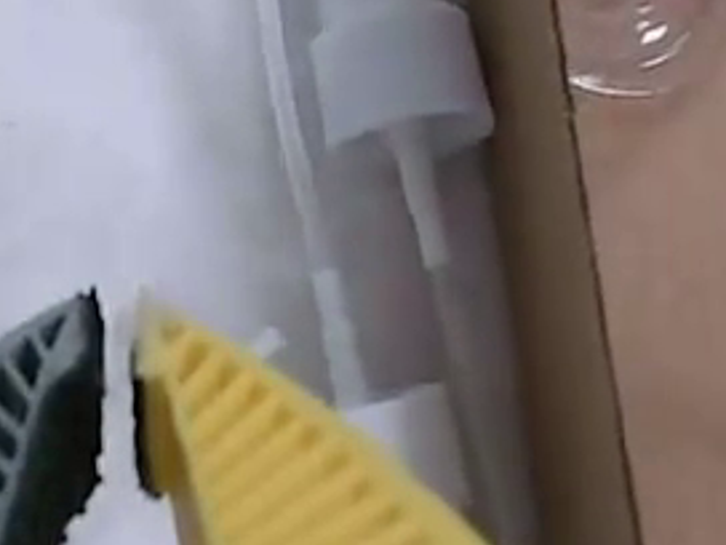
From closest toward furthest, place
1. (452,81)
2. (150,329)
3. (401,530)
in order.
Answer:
(401,530) < (150,329) < (452,81)

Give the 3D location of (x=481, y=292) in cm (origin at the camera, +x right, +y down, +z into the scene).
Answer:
(1.6, 0.3, 17.3)

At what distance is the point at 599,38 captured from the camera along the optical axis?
18.2 centimetres

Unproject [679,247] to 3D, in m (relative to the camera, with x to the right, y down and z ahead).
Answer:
(0.044, -0.004, 0.178)

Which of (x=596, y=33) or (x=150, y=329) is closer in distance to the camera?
(x=150, y=329)

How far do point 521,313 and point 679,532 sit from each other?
0.036 metres

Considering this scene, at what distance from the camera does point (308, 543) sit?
0.100 m

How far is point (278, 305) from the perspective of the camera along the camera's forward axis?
17.2cm

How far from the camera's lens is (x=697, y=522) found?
0.172 meters

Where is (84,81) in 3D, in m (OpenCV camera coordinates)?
(-0.041, -0.028, 0.174)

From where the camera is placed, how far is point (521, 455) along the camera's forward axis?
0.169 metres

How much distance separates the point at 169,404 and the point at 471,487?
60 millimetres

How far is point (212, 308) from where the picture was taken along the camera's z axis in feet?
0.560

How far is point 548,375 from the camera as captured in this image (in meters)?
0.152

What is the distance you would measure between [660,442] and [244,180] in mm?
67

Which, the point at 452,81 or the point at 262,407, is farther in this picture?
the point at 452,81

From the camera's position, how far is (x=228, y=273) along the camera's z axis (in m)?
0.172

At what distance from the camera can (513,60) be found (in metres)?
0.154

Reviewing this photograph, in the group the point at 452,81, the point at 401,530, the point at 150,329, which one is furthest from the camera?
the point at 452,81

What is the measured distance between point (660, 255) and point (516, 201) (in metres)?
0.028

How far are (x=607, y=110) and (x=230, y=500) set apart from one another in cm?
9.9

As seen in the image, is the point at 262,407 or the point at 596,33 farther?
the point at 596,33

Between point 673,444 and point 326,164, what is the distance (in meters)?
0.060
